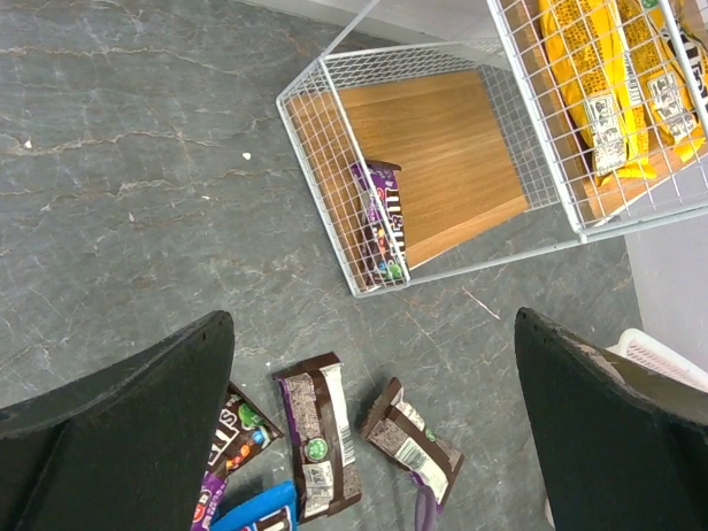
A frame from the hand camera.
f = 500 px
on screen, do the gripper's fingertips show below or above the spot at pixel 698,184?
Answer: below
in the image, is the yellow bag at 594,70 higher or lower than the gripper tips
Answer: higher
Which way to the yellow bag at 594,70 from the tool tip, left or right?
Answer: right
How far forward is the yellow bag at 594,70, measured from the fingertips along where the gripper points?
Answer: 160 millimeters
